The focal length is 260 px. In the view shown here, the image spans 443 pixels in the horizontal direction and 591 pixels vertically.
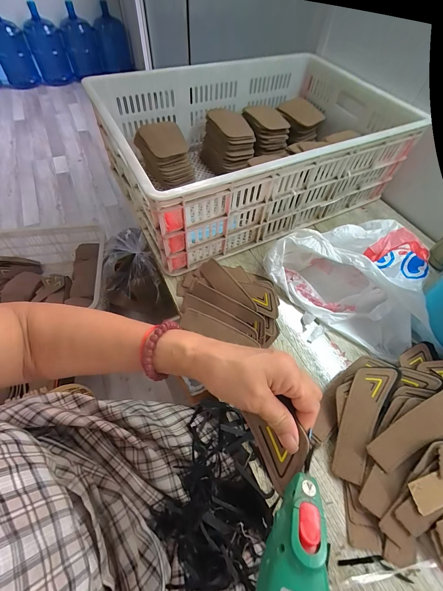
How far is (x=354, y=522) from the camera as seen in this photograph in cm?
31.2

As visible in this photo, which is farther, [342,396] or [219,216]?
[219,216]

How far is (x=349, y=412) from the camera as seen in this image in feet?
1.17

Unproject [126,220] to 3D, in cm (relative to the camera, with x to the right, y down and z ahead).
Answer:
(-56.8, -44.5, 153.3)

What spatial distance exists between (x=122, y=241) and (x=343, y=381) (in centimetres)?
87.6

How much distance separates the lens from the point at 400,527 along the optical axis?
29.9 centimetres

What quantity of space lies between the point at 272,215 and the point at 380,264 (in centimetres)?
21.9

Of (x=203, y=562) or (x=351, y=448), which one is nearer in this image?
(x=203, y=562)

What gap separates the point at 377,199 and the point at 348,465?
2.115 feet

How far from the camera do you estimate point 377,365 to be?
0.38m

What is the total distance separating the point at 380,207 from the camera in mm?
684

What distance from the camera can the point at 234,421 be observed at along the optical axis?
0.37 metres

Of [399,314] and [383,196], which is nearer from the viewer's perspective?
[399,314]

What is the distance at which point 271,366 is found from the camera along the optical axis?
0.21 meters

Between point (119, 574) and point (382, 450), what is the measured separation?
31.5 centimetres

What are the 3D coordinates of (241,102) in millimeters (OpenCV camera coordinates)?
(57, -553, 737)

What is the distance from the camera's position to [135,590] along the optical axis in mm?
234

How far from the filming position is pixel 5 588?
13.6 cm

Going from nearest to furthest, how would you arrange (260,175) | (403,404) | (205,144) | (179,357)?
(179,357), (403,404), (260,175), (205,144)

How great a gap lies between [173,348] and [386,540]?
0.34 m

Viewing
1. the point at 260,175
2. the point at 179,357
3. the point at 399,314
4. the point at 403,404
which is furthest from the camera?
the point at 399,314

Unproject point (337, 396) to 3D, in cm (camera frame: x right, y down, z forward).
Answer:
(16.7, 14.5, 37.0)

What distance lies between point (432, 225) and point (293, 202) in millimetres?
435
